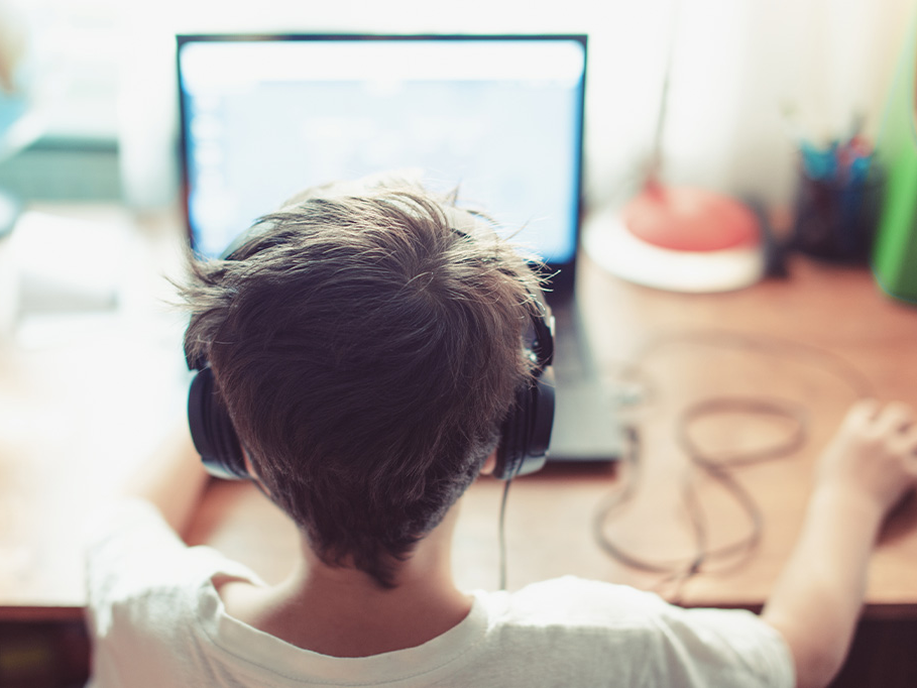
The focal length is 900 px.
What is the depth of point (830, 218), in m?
1.227
